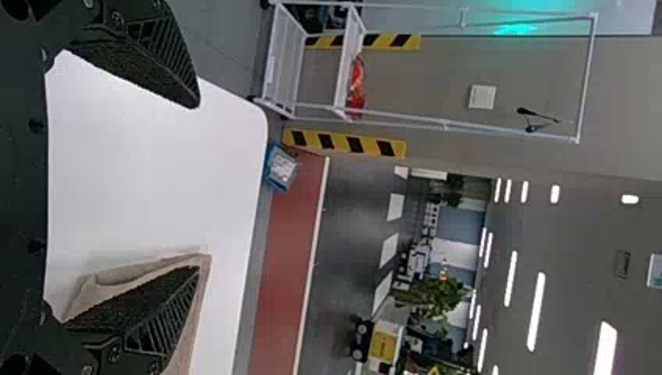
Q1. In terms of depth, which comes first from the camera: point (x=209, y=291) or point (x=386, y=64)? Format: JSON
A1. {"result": "point (x=209, y=291)"}

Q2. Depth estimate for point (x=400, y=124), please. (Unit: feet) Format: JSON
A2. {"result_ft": 5.9}

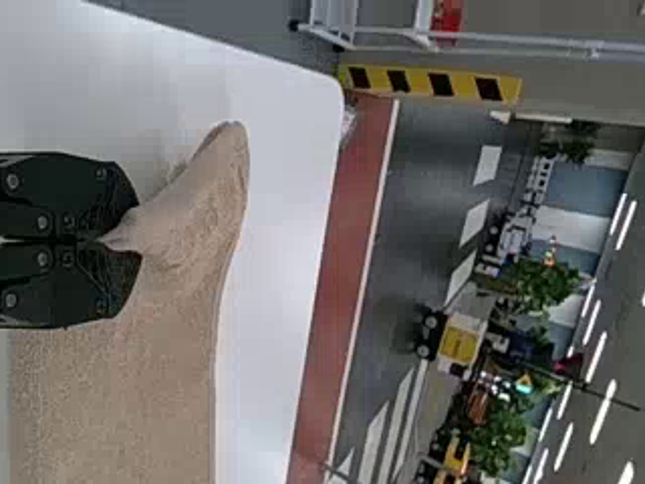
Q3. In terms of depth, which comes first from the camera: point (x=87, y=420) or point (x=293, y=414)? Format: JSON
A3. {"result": "point (x=87, y=420)"}

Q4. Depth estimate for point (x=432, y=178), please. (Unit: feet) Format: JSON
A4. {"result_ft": 13.8}

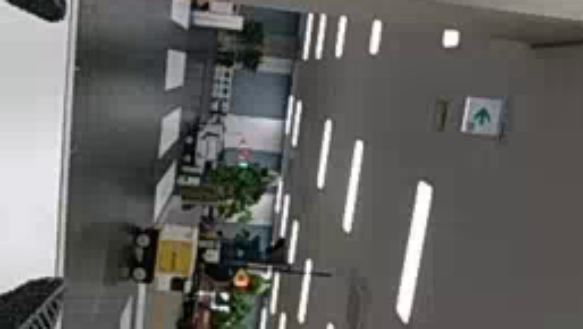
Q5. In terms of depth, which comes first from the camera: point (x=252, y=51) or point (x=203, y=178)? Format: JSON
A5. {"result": "point (x=203, y=178)"}

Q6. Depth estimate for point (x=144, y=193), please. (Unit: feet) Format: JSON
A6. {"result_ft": 19.0}

